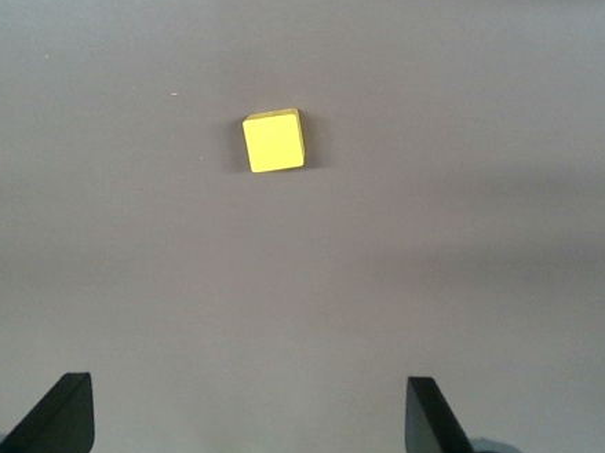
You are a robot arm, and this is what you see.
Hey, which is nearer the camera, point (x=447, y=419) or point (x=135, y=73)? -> point (x=447, y=419)
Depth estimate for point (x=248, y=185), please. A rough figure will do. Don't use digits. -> fifty-five centimetres
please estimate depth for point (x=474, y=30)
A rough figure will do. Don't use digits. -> fifty centimetres
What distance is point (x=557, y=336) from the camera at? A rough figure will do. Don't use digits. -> sixty centimetres
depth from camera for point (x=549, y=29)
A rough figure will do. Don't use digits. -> fifty centimetres
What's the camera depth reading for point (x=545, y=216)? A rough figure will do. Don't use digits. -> fifty-six centimetres
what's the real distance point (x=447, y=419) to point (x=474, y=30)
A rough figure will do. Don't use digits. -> forty-six centimetres
